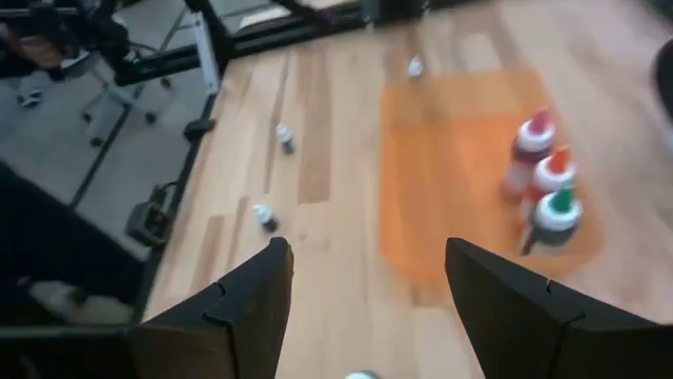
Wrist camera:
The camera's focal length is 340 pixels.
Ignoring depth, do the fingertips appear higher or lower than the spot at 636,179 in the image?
Lower.
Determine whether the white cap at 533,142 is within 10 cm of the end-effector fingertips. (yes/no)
No.
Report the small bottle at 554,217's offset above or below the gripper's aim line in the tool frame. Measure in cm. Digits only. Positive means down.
5.3
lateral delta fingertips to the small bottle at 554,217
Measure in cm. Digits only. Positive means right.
15.4
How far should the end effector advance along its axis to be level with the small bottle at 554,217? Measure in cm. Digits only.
13.9
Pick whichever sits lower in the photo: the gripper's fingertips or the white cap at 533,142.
The gripper's fingertips.
